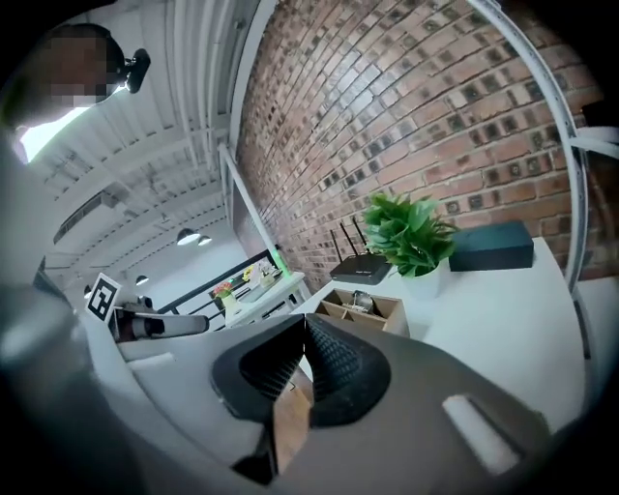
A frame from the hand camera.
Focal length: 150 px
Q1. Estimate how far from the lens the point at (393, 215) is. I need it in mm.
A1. 258 mm from the camera.

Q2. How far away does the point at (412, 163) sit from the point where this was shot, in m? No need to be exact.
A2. I'd estimate 0.40 m.

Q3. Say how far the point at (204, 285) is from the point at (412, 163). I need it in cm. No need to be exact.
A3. My estimate is 197 cm.

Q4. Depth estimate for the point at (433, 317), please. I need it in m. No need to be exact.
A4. Around 0.24 m.

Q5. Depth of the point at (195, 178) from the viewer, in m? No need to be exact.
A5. Estimated at 2.27 m.

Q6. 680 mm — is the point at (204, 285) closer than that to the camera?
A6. no

